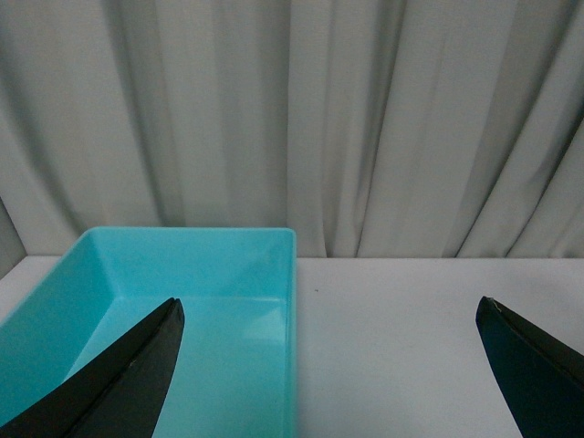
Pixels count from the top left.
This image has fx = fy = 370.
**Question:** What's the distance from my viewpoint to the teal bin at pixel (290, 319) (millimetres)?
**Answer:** About 308 mm from the camera.

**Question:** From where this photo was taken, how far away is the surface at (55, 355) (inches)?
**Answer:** 13.9 in from the camera.

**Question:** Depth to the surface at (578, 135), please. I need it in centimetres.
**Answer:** Roughly 43.2 cm.

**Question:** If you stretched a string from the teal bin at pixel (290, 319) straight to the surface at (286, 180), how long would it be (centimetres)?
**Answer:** Somewhere around 20.9 cm.

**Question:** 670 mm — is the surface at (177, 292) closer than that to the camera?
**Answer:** yep

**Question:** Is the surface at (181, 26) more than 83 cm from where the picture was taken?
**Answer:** nope

